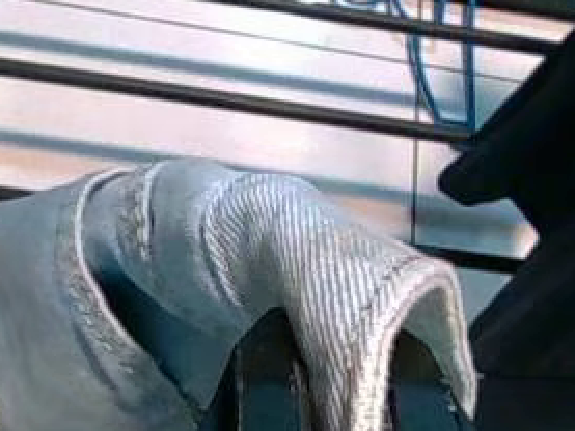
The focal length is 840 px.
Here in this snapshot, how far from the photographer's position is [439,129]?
0.725 metres

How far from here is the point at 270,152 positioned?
0.776 meters

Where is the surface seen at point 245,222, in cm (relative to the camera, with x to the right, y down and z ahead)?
(-0.5, 0.1, 10.7)

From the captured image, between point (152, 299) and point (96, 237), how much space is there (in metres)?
0.016

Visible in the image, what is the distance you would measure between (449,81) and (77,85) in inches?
14.31

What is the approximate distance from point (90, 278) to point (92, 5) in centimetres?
73.6

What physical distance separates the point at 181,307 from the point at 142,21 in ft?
2.409

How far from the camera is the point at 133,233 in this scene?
133 mm

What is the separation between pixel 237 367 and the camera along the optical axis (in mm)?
83

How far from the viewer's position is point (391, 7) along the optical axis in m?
0.852

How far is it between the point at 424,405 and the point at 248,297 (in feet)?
0.103

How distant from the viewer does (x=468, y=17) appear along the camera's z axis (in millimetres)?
863

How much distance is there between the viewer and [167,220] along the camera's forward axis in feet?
0.395

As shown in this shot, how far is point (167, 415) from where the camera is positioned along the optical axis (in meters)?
0.147

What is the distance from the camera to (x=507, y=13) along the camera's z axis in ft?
2.870

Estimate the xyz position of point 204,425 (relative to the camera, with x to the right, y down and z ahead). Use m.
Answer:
(-0.008, 0.021, 0.081)

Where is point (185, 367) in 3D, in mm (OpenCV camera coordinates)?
(-17, 25, 137)
